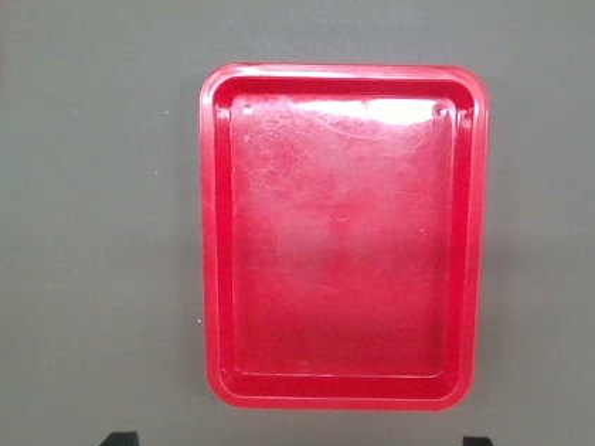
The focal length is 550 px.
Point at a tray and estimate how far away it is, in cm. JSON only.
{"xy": [343, 169], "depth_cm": 53.6}
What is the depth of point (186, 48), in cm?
51.8
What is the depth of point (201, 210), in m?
0.515
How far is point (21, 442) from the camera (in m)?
0.587
